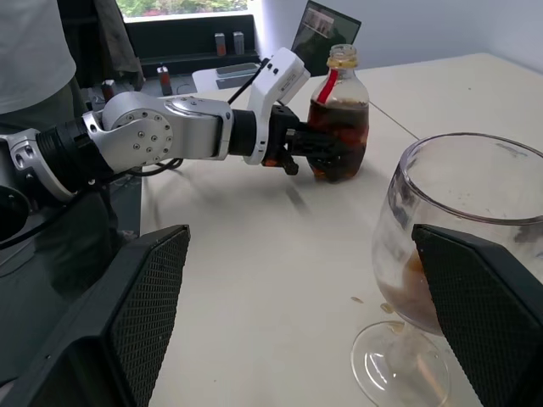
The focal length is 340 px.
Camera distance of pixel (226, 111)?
~33.3 cm
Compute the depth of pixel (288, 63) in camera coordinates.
~32.6 cm
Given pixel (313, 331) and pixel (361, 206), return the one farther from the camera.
Pixel (361, 206)
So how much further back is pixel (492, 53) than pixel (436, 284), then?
~63.6 cm
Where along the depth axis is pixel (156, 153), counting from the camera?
~31.8 cm
